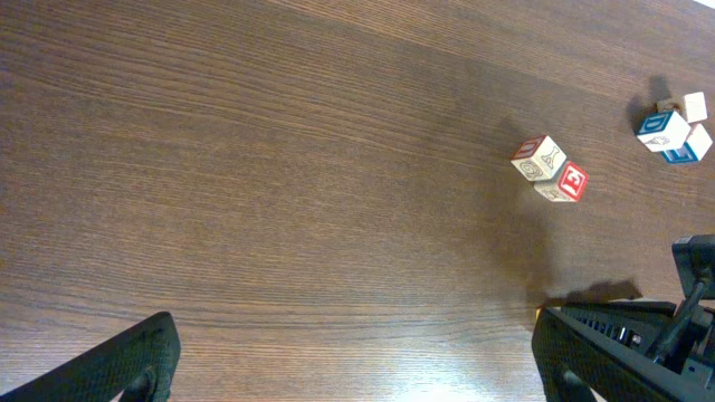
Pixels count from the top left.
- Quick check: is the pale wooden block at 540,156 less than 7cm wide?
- Yep
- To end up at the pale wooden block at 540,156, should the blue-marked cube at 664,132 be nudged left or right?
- Left
